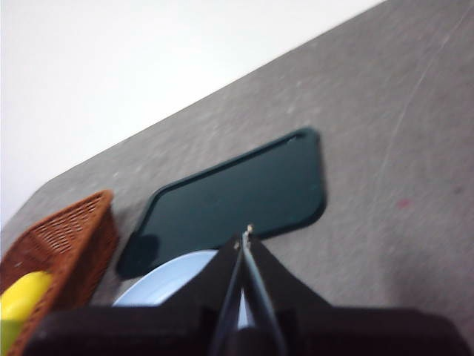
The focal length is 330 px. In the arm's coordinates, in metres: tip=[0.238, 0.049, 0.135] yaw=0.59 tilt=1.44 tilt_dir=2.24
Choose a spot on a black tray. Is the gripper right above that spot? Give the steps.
Black tray: at (237, 196)
Spot straight below the gripper: below the picture
Gap right in the picture ≈ -0.067 m
Gap up in the picture ≈ 0.231 m
Picture right, in the arm's axes = (cos(yaw), sin(yaw)) = (cos(0.59), sin(0.59)) = (0.831, 0.556)
Picture up, in the arm's axes = (-sin(yaw), cos(yaw)) = (-0.556, 0.831)
Move = gap right * picture right + gap up * picture up = -0.067 * (0.831, 0.556) + 0.231 * (-0.556, 0.831) = (-0.184, 0.155) m
Target = tip + move = (0.238, 0.049) + (-0.184, 0.155) = (0.054, 0.204) m
Distance to move = sqrt((-0.184)^2 + 0.155^2) = 0.241 m
Lined up (within 0.02 m)? 0.241 >= 0.02, so no
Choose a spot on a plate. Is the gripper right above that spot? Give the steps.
Plate: at (159, 285)
Spot straight below the gripper: below the picture
Gap right in the picture ≈ -0.136 m
Gap up in the picture ≈ 0.117 m
Picture right, in the arm's axes = (cos(yaw), sin(yaw)) = (cos(0.59), sin(0.59)) = (0.831, 0.556)
Picture up, in the arm's axes = (-sin(yaw), cos(yaw)) = (-0.556, 0.831)
Move = gap right * picture right + gap up * picture up = -0.136 * (0.831, 0.556) + 0.117 * (-0.556, 0.831) = (-0.178, 0.022) m
Target = tip + move = (0.238, 0.049) + (-0.178, 0.022) = (0.060, 0.071) m
Distance to move = sqrt((-0.178)^2 + 0.022^2) = 0.179 m
Lined up (within 0.02 m)? 0.179 >= 0.02, so no
